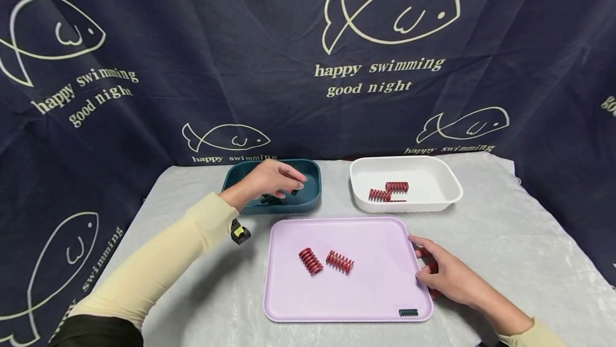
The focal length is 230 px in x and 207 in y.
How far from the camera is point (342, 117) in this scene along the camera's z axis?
1.782 feet

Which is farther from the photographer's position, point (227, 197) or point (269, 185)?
point (269, 185)

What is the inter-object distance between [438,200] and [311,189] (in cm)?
31.4

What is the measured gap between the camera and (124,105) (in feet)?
1.810

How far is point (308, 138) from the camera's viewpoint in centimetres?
60.2

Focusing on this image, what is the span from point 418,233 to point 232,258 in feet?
1.377

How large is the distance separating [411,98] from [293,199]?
1.273 ft

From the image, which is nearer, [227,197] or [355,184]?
[227,197]

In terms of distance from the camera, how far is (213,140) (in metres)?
0.623

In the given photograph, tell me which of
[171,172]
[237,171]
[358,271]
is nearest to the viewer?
[358,271]

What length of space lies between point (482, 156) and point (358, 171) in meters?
0.382

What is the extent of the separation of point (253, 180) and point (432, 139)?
1.724ft

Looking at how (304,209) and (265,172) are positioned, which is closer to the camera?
(265,172)

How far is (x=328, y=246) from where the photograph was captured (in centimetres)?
49.4

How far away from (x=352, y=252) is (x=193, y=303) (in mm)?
333

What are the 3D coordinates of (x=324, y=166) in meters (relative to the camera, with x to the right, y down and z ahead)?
(0.064, -0.021, 0.670)

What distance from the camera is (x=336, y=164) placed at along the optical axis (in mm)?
667

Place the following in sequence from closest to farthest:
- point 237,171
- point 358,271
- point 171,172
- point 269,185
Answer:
point 269,185
point 358,271
point 237,171
point 171,172

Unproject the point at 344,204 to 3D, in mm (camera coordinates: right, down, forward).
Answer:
(105, 88, 573)

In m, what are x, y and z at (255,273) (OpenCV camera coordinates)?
(-0.097, 0.230, 0.467)

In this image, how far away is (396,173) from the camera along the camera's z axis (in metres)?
0.587

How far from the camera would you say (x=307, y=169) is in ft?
2.060

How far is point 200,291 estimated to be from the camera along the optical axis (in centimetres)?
44.9
